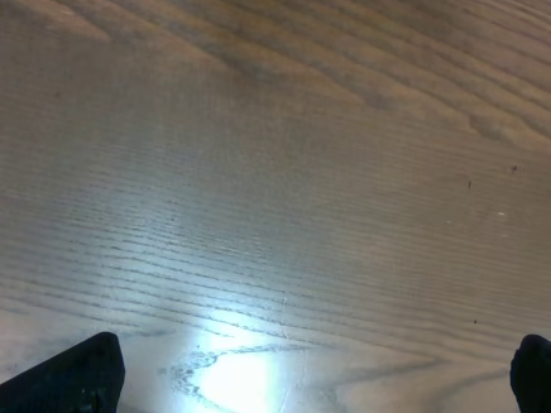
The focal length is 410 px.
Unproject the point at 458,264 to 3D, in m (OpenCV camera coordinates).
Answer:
(0.143, 0.045, 0.307)

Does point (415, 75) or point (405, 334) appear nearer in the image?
point (415, 75)

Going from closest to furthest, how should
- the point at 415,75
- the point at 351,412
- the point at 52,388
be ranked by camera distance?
the point at 52,388 < the point at 415,75 < the point at 351,412

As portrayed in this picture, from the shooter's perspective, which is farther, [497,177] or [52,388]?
[497,177]

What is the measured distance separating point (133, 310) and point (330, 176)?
162mm

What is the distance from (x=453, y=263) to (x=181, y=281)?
0.203 meters

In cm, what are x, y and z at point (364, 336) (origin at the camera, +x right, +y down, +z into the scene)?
(6.9, 10.1, 31.2)

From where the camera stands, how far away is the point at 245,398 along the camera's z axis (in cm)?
31.2

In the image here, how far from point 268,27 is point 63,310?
0.226 meters

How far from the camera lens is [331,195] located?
28.5 cm

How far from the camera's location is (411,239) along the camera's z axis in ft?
0.979

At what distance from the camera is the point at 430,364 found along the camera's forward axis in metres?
0.324

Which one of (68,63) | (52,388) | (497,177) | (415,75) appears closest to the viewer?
(52,388)

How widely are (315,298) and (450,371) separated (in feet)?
0.458

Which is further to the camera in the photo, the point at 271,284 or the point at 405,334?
the point at 405,334

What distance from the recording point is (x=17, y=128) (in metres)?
0.256

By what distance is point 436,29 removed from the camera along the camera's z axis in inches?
10.56

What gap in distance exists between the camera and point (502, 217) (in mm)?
303

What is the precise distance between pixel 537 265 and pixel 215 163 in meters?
0.269

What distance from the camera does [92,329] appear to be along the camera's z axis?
0.287 m

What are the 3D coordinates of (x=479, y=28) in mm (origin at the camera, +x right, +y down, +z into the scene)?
(141, -123, 271)

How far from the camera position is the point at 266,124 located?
270mm

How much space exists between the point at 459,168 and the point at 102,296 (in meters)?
0.264
